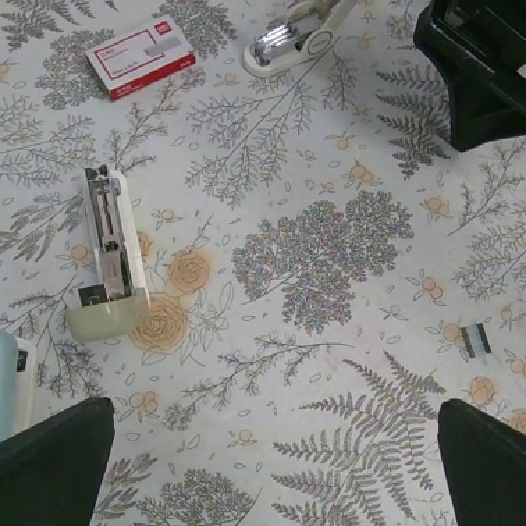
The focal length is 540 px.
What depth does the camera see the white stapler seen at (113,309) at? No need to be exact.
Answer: About 0.28 meters.
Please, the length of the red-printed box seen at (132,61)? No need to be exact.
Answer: About 0.07 meters.
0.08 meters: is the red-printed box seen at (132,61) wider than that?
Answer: No.
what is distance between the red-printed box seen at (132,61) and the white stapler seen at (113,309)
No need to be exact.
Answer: About 0.20 meters.
